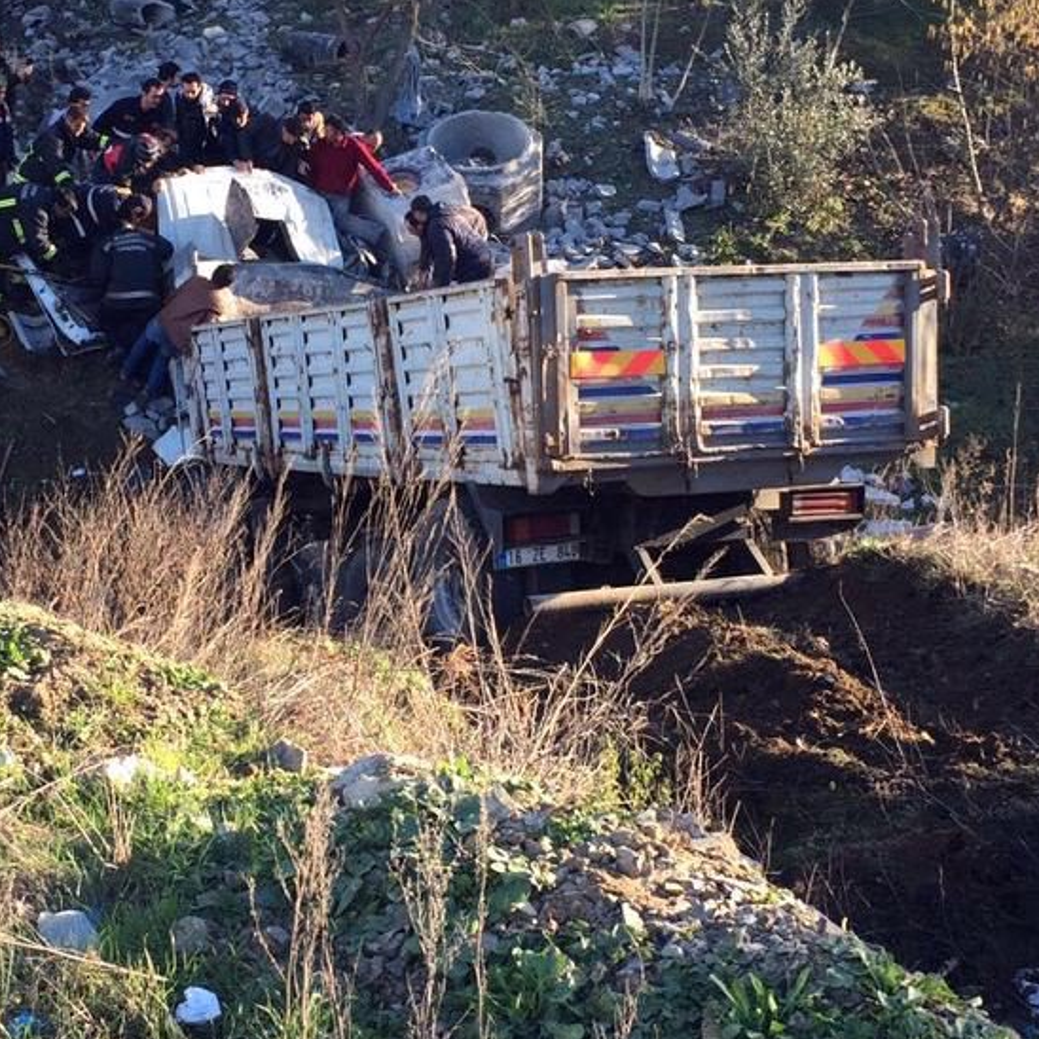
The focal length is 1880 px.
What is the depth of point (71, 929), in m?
4.348
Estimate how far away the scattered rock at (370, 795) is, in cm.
491.0
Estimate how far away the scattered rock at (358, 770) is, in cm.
523.8
